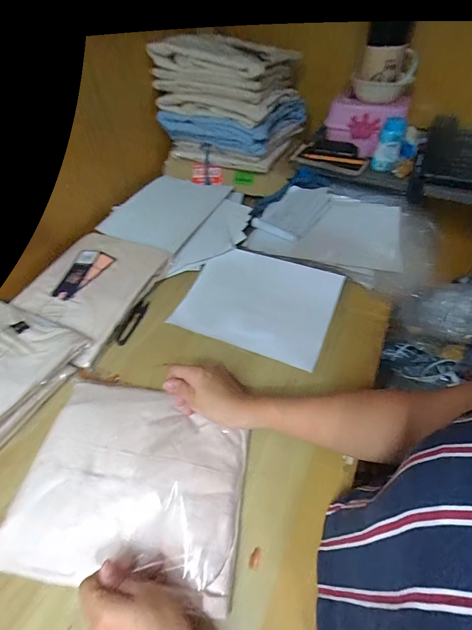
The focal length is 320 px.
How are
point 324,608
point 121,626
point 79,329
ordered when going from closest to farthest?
point 121,626, point 324,608, point 79,329

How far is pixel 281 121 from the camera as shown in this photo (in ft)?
2.58

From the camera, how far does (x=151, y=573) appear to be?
0.30m

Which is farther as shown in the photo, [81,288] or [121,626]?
[81,288]

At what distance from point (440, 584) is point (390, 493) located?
0.222 ft

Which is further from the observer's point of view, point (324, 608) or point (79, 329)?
point (79, 329)

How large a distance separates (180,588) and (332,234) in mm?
619

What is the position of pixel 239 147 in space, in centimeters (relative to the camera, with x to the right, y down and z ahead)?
(0.7, -37.2, 70.6)

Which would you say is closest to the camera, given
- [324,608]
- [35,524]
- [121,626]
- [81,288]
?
[121,626]

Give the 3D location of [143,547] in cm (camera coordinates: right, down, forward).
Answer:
(-9.1, 22.8, 31.2)

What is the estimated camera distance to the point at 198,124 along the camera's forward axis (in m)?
0.72

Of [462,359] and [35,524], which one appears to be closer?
[35,524]

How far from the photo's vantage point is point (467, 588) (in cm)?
14.9

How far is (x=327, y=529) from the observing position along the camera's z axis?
1.033 feet

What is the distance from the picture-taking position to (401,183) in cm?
70.7

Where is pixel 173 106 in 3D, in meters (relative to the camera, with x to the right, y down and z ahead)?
(-0.143, -0.475, 0.721)

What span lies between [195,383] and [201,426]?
0.204 ft

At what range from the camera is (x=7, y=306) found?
0.53 m

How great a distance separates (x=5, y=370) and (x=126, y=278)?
225 millimetres

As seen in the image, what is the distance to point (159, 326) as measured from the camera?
1.713ft

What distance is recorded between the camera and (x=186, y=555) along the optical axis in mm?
311

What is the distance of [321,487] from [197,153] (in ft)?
2.46
